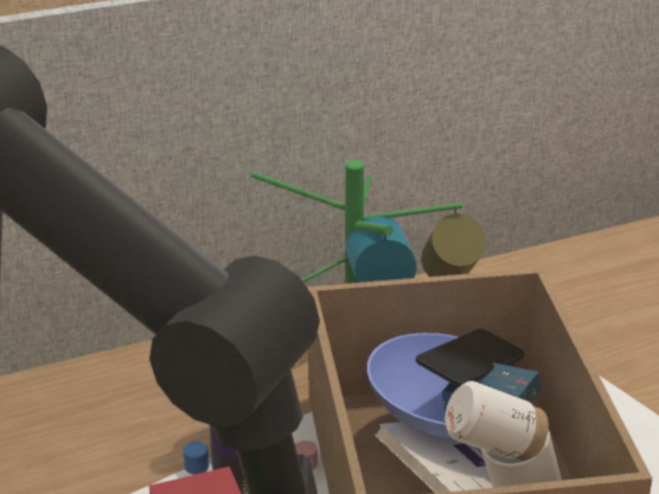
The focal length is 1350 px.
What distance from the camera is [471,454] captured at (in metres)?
1.591

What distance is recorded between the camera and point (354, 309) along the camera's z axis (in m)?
1.677

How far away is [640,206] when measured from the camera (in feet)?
7.422

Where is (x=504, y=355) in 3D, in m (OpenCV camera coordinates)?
(0.211, 0.132, 1.625)

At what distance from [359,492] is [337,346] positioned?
379mm

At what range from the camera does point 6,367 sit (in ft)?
6.256

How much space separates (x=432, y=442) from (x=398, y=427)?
0.043m

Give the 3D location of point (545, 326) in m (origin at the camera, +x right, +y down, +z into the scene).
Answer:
(0.268, 0.099, 1.669)

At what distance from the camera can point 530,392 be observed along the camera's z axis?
5.110ft

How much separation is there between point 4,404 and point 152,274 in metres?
0.911

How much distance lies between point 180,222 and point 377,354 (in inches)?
16.26

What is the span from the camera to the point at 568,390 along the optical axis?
1595 millimetres

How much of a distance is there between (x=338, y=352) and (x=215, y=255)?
1.083 feet

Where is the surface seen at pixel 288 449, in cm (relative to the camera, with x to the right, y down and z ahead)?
(-2.9, 14.3, 95.4)

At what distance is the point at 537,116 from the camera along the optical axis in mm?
2077

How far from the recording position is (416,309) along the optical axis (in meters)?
1.690

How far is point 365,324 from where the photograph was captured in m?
1.690
